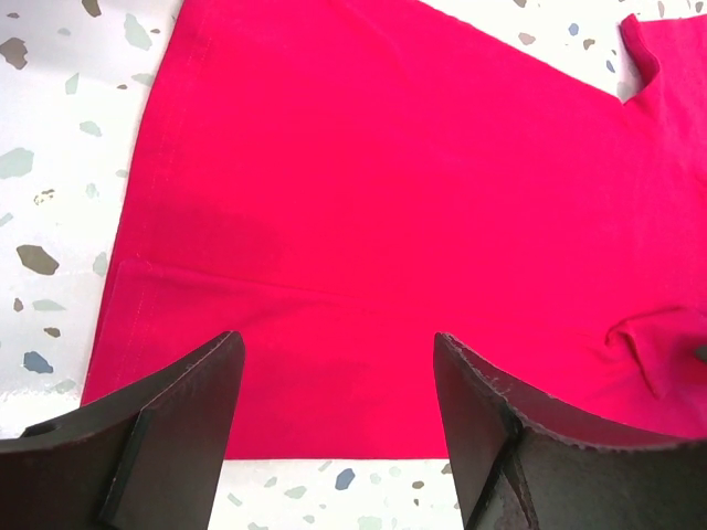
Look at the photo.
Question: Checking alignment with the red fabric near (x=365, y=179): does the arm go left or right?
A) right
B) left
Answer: A

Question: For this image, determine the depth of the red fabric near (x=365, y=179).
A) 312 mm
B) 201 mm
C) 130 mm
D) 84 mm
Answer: A

